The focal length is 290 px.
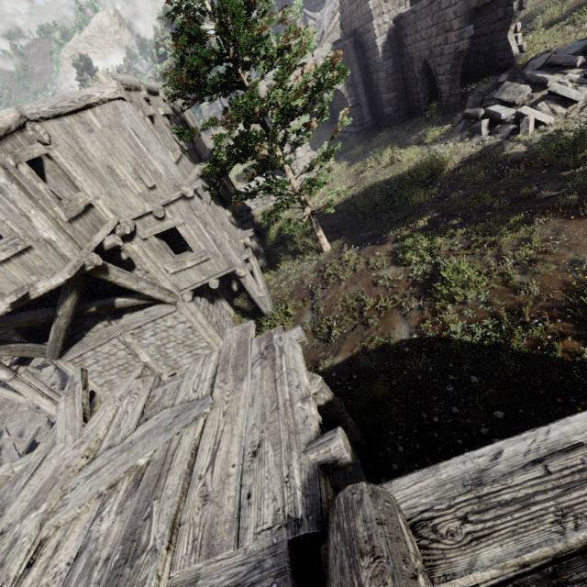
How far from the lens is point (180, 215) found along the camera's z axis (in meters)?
8.50

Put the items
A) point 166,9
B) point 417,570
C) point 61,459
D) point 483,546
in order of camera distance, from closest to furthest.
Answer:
point 417,570, point 483,546, point 61,459, point 166,9

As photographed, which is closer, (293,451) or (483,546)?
(483,546)

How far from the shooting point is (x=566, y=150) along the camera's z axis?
883 cm

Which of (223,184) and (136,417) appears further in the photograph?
(223,184)

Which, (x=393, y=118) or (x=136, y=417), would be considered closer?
(x=136, y=417)

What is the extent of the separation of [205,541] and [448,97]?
64.8ft

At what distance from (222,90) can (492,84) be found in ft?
44.1

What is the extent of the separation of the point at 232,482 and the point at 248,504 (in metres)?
0.25

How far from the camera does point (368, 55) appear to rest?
1880cm

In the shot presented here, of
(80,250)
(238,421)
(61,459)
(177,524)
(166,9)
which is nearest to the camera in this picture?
(177,524)

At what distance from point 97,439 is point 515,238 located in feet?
31.3

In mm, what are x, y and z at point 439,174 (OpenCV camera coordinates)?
(6020, -4888, 12078)

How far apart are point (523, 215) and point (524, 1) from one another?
12951 mm

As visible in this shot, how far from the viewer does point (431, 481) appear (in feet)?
5.75

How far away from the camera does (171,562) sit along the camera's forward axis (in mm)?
1972

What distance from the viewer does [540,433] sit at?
5.68 feet

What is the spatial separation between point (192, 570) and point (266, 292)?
32.1 ft

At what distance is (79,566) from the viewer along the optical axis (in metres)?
2.29

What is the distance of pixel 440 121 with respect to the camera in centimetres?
1546

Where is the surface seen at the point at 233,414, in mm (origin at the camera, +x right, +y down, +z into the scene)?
(-614, 1232, 2998)

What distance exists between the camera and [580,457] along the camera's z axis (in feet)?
5.06

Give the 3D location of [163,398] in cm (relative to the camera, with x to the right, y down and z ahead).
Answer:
(-173, 140, 391)
